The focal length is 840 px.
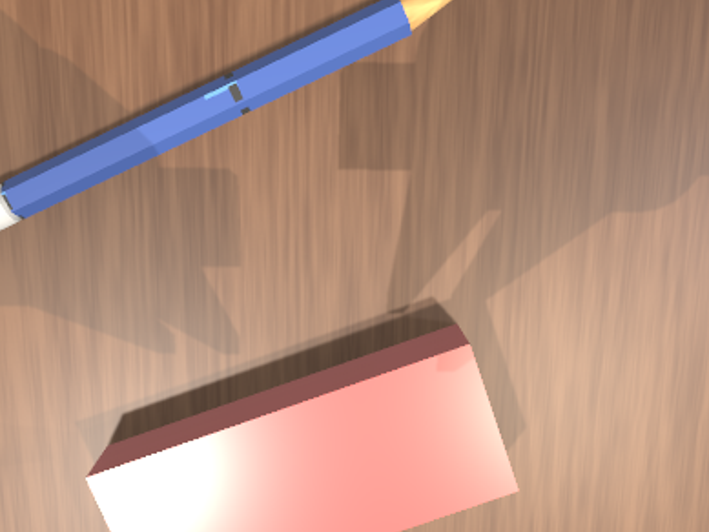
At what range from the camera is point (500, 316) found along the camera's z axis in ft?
0.69

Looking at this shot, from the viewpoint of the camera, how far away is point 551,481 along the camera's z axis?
21.7 centimetres

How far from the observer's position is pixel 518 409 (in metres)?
0.21

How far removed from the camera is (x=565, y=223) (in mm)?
206

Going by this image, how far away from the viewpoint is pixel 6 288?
0.670 feet

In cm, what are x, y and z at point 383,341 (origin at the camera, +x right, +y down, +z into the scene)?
(0.7, 1.9, 20.9)

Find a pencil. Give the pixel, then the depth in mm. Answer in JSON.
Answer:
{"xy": [201, 110], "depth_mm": 190}

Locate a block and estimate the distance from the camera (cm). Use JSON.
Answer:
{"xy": [303, 470], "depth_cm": 19.4}

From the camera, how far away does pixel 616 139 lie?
20.3cm

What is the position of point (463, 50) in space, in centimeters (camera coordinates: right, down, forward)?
(2.5, -4.9, 19.8)

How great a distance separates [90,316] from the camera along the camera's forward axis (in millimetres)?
206

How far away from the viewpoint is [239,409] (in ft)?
0.67
